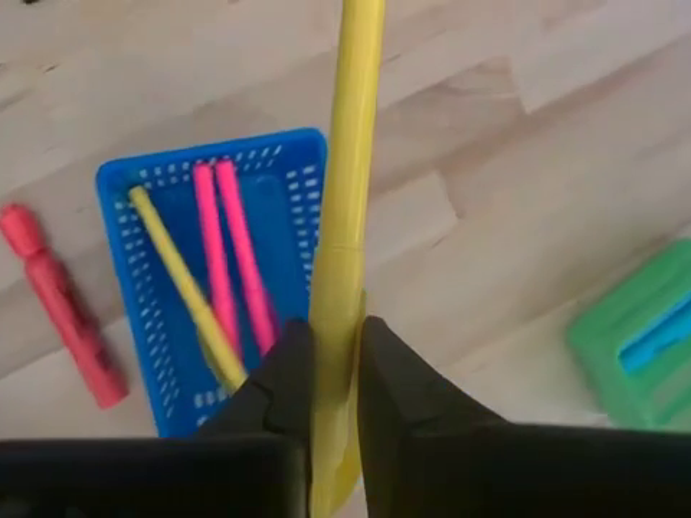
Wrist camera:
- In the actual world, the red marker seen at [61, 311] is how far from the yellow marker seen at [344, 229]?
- 20.7cm
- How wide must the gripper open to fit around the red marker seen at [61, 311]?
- 1.9cm
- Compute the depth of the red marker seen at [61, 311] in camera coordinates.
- 25.2cm
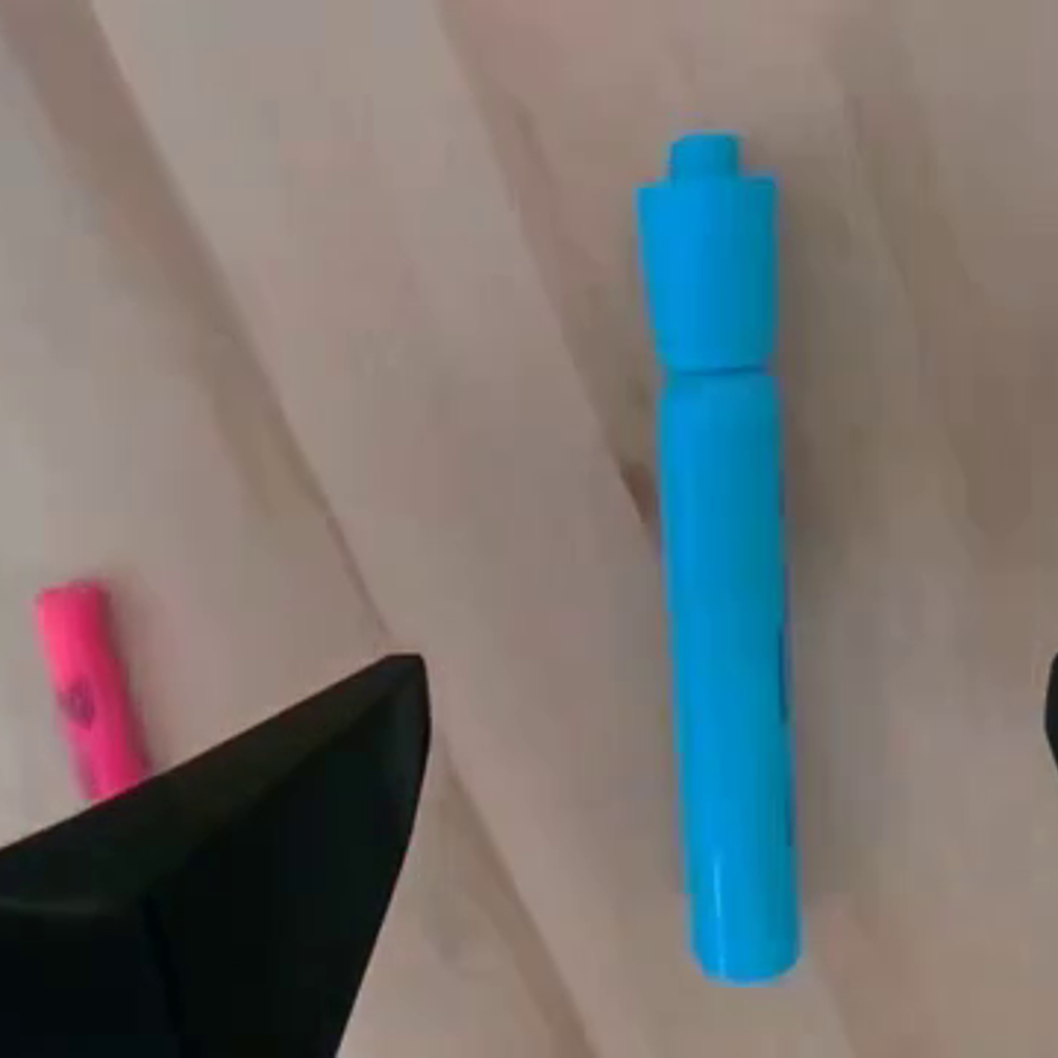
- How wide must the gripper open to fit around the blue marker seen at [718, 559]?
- 1.7cm
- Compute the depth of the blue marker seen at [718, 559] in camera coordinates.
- 13.3cm
